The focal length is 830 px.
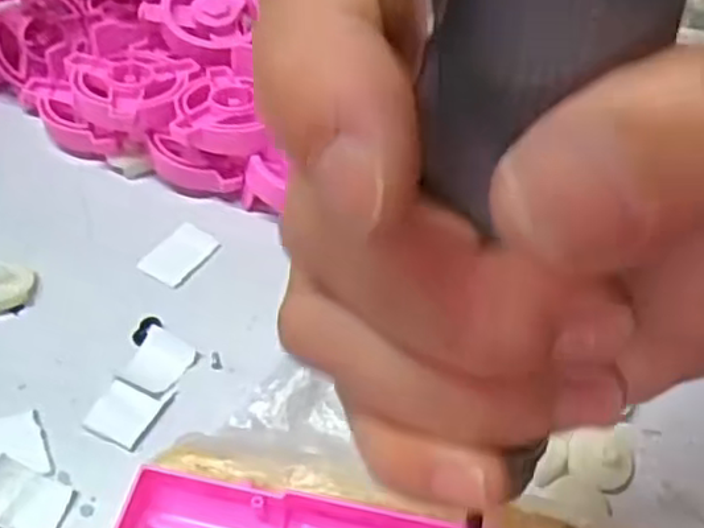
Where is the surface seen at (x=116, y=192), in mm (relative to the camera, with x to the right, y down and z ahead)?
(-102, -31, 369)

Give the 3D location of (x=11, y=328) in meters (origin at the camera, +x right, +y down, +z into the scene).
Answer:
(-0.130, 0.025, 0.326)

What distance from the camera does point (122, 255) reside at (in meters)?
0.35

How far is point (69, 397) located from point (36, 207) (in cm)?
9.9

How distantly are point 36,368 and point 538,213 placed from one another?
0.27 m

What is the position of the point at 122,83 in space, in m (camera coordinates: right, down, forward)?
(-0.098, -0.077, 0.363)

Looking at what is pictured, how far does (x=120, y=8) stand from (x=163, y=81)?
7.2 cm

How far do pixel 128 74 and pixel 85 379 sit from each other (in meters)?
0.14

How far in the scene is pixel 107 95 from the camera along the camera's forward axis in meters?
0.36

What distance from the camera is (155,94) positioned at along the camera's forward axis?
36.6cm

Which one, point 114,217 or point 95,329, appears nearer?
point 95,329

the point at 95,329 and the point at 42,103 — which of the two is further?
the point at 42,103

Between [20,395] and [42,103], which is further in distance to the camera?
[42,103]

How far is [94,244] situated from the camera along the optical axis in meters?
0.35

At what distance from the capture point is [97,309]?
1.088 feet

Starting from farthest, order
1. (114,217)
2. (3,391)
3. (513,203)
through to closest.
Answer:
(114,217)
(3,391)
(513,203)

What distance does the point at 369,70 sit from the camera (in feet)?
0.31

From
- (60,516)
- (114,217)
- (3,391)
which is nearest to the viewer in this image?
(60,516)

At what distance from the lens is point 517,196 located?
8.9 cm

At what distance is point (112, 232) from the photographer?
355 millimetres

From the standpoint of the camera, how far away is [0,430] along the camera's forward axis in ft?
0.98

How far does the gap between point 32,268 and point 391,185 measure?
0.29 metres

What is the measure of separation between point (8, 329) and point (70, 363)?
0.03 metres
